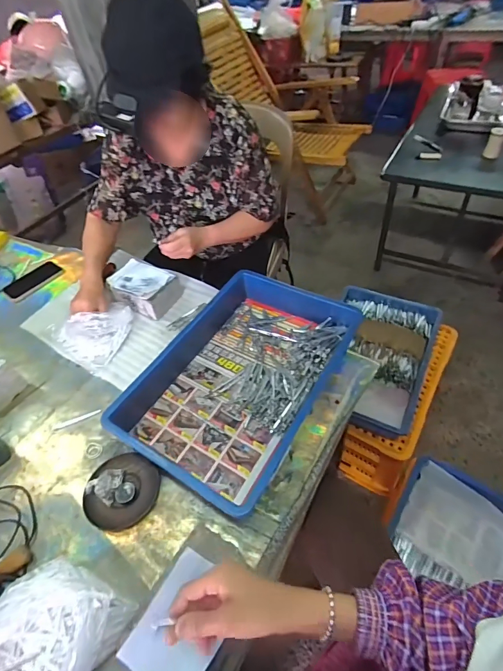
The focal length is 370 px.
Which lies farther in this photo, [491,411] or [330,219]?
[330,219]

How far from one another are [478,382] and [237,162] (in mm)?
1003

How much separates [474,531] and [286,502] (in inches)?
17.28

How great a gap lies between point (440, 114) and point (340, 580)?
145.9cm

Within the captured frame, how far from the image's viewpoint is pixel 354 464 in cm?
101.5

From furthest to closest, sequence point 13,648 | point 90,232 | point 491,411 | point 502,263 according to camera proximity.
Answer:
point 502,263
point 491,411
point 90,232
point 13,648

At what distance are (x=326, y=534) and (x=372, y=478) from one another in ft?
1.55

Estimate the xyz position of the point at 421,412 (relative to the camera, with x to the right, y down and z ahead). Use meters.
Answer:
(0.431, 0.194, 0.926)

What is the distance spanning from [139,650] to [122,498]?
7.61 inches

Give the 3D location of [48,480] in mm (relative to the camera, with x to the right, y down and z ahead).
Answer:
(-333, 237, 606)

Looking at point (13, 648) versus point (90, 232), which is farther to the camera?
point (90, 232)

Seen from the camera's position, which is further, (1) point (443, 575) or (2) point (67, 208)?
(2) point (67, 208)

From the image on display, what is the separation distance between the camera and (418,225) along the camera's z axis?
1.46m

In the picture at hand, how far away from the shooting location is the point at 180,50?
0.63 meters

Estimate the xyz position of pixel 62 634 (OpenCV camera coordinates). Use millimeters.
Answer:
(-218, 345, 430)

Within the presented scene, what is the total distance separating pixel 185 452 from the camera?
24.25 inches

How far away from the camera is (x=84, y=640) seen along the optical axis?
0.42 meters

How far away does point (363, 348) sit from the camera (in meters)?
1.02

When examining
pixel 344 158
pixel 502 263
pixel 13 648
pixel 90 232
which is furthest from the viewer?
pixel 344 158

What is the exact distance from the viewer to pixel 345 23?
1.82 m

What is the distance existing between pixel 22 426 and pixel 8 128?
113.6 centimetres

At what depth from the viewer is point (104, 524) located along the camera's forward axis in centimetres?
55.8

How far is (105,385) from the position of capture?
0.73 meters
